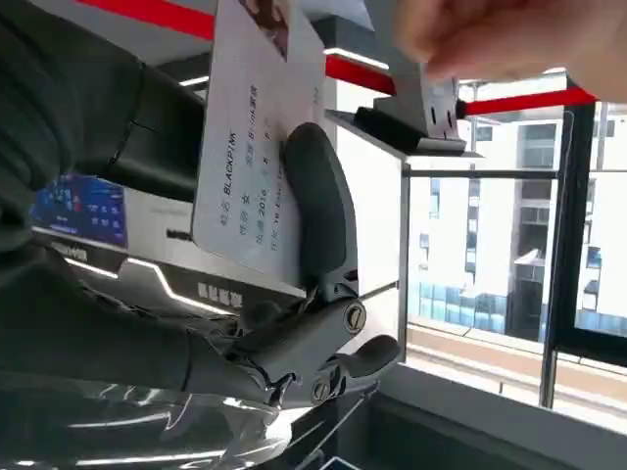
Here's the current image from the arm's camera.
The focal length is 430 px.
> In terms of depth, which comes first from the camera: the spot at column 517, row 391 or the spot at column 586, row 175?
a: the spot at column 517, row 391
b: the spot at column 586, row 175
b
> Tell which is farther away: the spot at column 545, row 440 or the spot at column 532, row 211.
a: the spot at column 545, row 440
b: the spot at column 532, row 211
b
> What distance separates the spot at column 391, row 239 from the camera?
a: 7.82 meters
b: 11.33 meters
c: 5.40 meters
d: 3.73 meters
d
> Please report the distance between the lens and the spot at column 554, row 311.
a: 3.05 meters
b: 1.48 meters
a
> If I'm looking through this camera, how far away is the spot at column 561, row 317?
a: 4.50 meters
b: 2.07 meters
c: 1.40 meters
d: 3.05 meters
d
